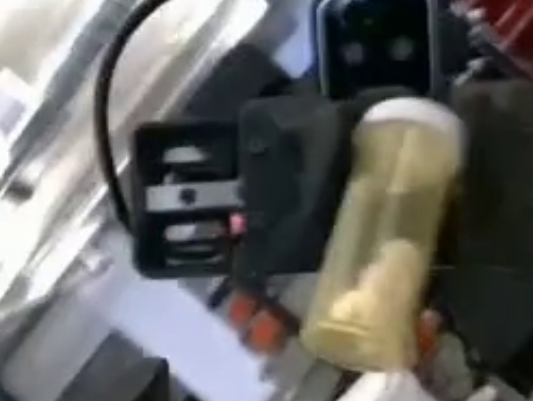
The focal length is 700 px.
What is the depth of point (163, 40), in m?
3.86
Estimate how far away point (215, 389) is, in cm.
454.5
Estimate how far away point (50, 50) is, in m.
3.83
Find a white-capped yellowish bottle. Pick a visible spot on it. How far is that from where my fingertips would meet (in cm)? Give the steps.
Where the fingertips would meet: pixel (352, 382), depth ≈ 10.9 cm
White-capped yellowish bottle: pixel (408, 133), depth ≈ 17.4 cm
Ahead = object depth - fingertip depth = 17.4 - 10.9 = 6.5 cm
Right of the fingertips ≈ 2.0 cm
Down from the fingertips ≈ -5.1 cm
Distance = √(ahead² + right² + down²) = √(6.5² + 2.0² + (-5.1)²) = 8.5 cm
